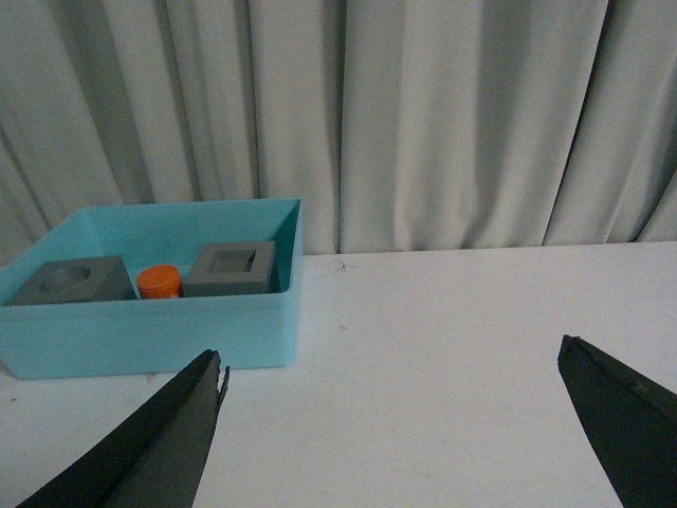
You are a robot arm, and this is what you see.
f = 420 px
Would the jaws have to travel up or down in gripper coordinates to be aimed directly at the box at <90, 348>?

down

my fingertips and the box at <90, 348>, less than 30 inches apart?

yes

